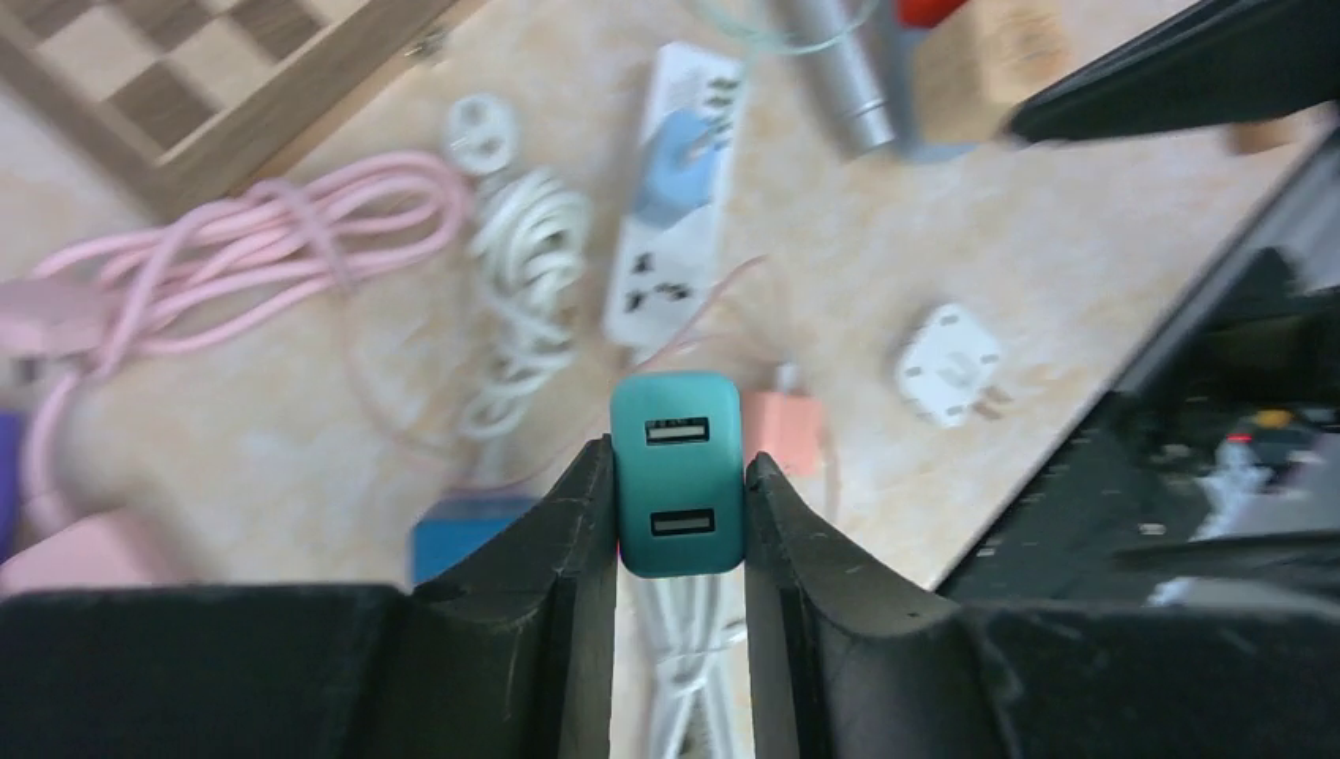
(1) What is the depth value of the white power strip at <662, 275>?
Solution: 34 cm or so.
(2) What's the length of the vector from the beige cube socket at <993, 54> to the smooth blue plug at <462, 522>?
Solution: About 33 cm, straight-line.
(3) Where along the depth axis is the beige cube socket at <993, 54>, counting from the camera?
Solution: 34 cm.
